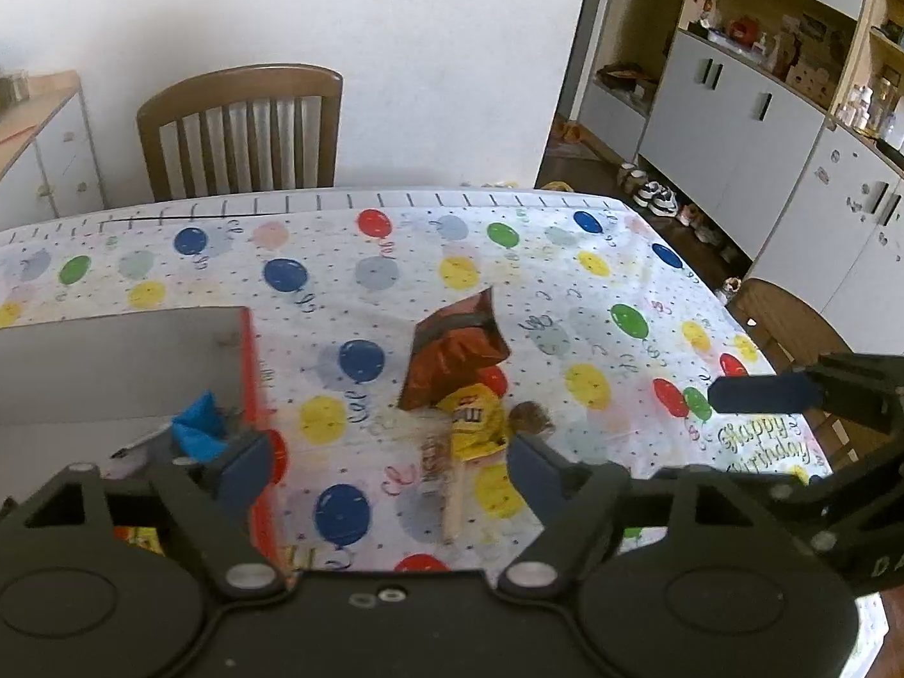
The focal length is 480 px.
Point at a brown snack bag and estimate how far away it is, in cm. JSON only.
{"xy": [456, 348], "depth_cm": 33.6}
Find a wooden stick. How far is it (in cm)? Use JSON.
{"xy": [456, 500], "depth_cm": 30.6}
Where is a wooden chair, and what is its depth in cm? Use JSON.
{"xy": [239, 128], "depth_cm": 93.6}
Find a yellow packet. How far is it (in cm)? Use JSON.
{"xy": [474, 419], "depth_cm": 32.6}
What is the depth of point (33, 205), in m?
0.663
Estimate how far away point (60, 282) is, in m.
0.418
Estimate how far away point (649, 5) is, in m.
2.138
